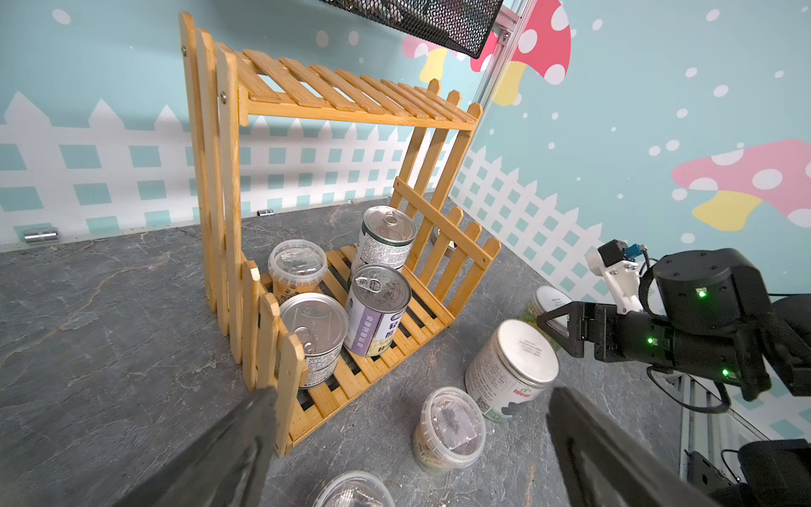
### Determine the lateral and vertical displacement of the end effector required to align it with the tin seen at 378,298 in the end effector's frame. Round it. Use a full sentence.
The in-plane displacement from the gripper axis to the tin seen at 378,298 amounts to 4 cm left and 11 cm down.

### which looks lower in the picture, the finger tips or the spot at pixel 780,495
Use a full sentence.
The spot at pixel 780,495 is lower in the picture.

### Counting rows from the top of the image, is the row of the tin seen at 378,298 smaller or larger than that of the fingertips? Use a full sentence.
The row number is smaller for the tin seen at 378,298.

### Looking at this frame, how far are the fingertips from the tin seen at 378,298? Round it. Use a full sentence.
The tin seen at 378,298 sits 24 cm from the gripper's fingertips.

